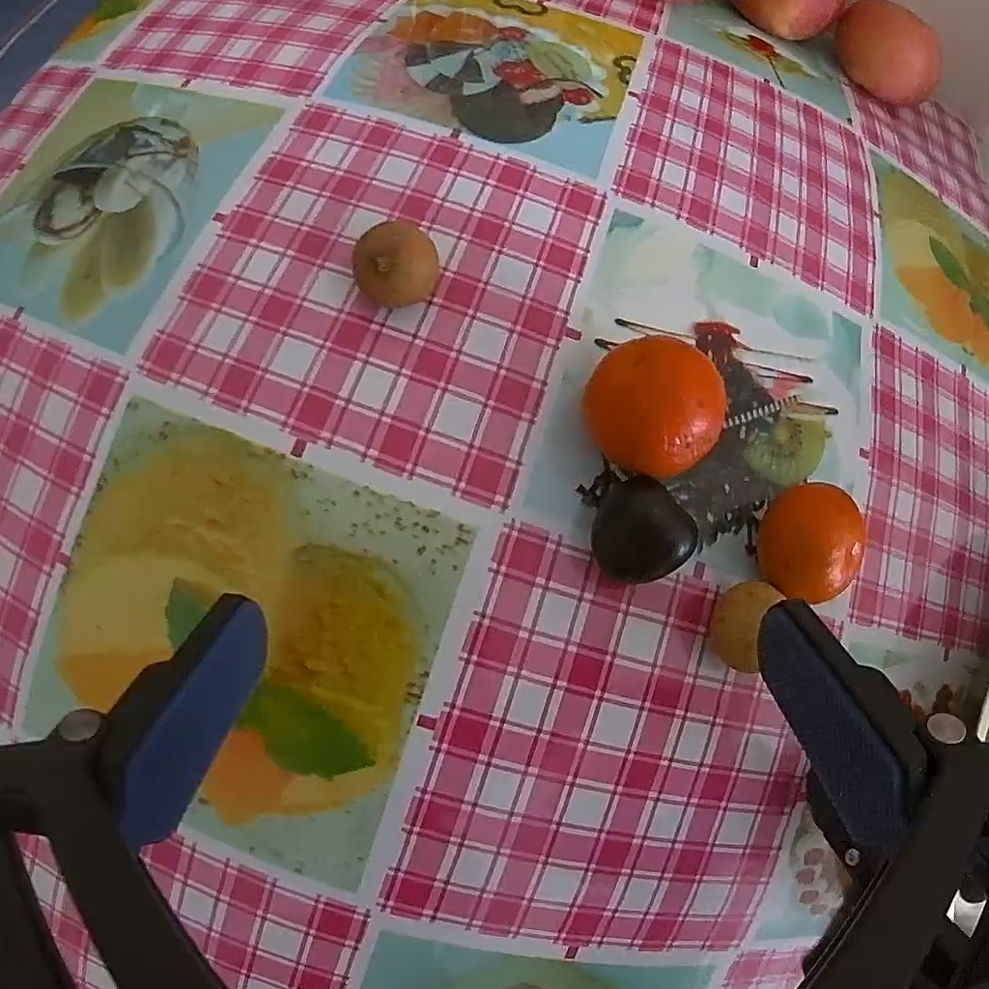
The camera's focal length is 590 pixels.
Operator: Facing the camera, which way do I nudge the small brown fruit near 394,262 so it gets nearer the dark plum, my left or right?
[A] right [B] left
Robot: B
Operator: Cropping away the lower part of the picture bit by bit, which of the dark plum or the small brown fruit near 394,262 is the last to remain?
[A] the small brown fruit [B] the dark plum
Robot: A
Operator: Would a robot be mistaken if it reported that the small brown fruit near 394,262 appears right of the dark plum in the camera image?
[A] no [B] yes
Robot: B
